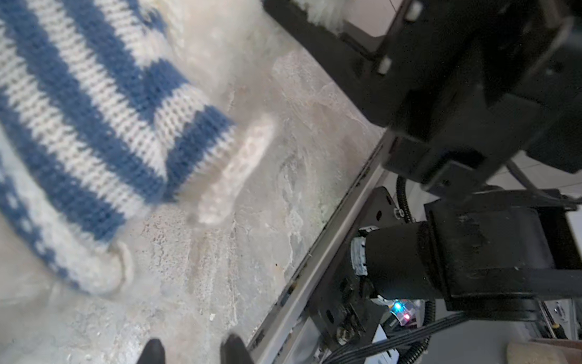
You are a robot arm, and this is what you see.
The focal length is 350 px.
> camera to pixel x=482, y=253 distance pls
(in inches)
12.3
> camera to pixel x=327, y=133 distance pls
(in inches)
16.9
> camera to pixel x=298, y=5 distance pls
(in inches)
6.0
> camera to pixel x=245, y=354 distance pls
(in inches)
3.4
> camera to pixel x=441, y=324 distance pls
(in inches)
14.1
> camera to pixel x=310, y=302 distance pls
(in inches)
13.0
